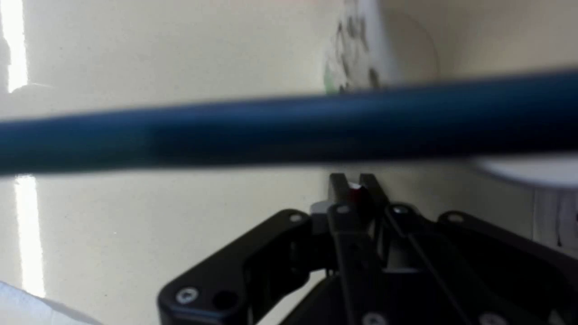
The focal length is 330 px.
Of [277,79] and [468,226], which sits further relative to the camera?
[277,79]

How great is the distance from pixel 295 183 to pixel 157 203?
7.2cm

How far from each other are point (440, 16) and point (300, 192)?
11.7cm

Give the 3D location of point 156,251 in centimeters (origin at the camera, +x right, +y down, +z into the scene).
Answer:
(-7.0, 4.5, 17.2)

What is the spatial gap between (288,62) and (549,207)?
172 millimetres

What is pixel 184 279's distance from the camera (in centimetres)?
9.0

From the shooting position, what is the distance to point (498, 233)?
0.365 feet

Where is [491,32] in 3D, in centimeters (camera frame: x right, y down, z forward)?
(10.4, -6.8, 17.3)

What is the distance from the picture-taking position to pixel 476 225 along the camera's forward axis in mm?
115

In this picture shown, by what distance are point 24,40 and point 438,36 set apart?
202mm

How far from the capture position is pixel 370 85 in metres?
0.082

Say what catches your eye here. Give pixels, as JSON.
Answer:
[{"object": "dark blue cable", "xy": [271, 135]}]

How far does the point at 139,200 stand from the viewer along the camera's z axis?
0.553 feet

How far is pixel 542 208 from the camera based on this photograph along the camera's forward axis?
194mm

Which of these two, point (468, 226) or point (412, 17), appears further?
point (412, 17)

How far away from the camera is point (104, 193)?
0.166 m

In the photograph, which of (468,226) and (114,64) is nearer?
(468,226)

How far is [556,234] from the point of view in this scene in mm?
194
